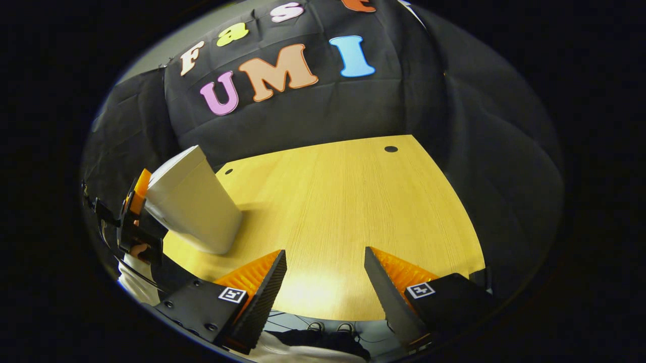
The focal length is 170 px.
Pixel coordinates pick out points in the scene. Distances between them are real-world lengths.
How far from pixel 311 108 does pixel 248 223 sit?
644 mm

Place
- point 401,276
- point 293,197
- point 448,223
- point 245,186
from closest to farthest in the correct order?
point 401,276 < point 448,223 < point 293,197 < point 245,186

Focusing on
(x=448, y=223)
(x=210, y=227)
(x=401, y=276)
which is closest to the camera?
(x=401, y=276)

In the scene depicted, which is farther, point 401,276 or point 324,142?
point 324,142

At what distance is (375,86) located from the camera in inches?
21.85

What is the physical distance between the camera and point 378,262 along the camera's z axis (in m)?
0.115

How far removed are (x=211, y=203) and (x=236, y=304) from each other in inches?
14.41

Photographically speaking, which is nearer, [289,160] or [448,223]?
[448,223]

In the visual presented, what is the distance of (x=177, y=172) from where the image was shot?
0.244 meters

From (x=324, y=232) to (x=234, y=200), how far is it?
391 mm

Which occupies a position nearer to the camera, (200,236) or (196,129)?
(200,236)

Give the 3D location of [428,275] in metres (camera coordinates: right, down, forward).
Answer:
(0.077, 0.061, 0.084)

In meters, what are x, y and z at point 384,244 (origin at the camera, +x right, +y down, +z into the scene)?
(0.136, 0.107, 0.308)

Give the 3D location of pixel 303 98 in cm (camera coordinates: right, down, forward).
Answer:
(-6.9, -54.2, 65.6)

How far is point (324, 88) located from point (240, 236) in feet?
2.495

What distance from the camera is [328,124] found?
73.8 cm

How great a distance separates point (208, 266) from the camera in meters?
0.351

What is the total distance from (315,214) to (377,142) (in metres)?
0.498

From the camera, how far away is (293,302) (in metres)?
0.252

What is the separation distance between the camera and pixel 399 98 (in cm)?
56.7

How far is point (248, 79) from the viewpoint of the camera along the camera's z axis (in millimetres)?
591

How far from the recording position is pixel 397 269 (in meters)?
0.101

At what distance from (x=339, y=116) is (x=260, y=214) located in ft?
2.005
